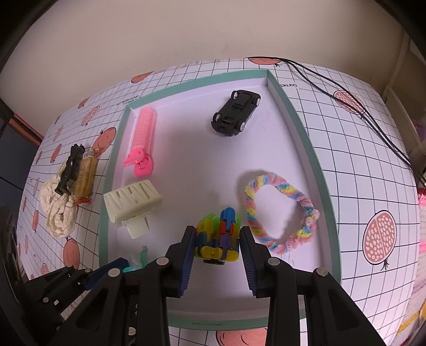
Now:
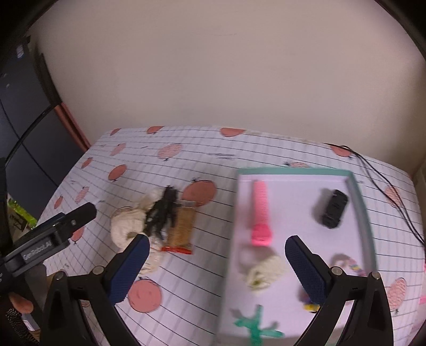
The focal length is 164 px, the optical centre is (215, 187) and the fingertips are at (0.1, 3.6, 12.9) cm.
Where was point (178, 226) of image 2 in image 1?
[79, 177]
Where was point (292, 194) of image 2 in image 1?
[186, 112]
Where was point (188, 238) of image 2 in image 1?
[87, 187]
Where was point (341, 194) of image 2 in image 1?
[247, 92]
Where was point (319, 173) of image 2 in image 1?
[224, 81]
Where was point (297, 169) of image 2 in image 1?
[192, 82]
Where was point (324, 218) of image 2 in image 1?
[219, 123]
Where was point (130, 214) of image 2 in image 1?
[49, 181]
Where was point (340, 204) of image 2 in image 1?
[246, 104]
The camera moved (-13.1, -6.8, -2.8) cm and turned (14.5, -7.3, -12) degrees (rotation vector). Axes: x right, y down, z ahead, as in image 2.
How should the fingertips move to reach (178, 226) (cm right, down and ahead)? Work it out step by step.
Match in image 1: (79, 177)
Lens distortion: too large to triangulate
Estimated depth ≈ 25.3 cm
Right of the camera ≈ -5.9 cm
Down from the camera ≈ 6.1 cm
Offset = (right, down, depth) − fingertips = (-5.9, 6.1, 25.3) − (0.1, 3.6, 12.9) = (-6.0, 2.5, 12.4) cm
If I closed now, would that point be between the fingertips? no
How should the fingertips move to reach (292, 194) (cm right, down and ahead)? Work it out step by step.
Match in image 1: (186, 112)
Lens distortion: too large to triangulate
Estimated depth ≈ 26.8 cm
Right of the camera ≈ 13.5 cm
Down from the camera ≈ 1.2 cm
Offset = (right, down, depth) − fingertips = (13.5, 1.2, 26.8) − (0.1, 3.6, 12.9) = (13.4, -2.4, 13.9) cm
If I closed now, would that point be between the fingertips? no
